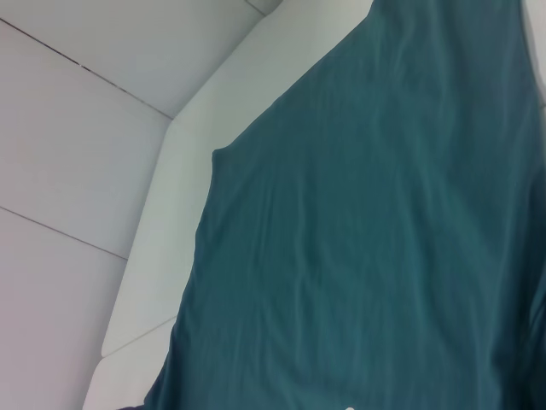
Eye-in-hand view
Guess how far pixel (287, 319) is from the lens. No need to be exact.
50 centimetres
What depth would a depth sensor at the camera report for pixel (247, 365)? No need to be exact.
52 centimetres
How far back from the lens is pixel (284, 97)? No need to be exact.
76 centimetres
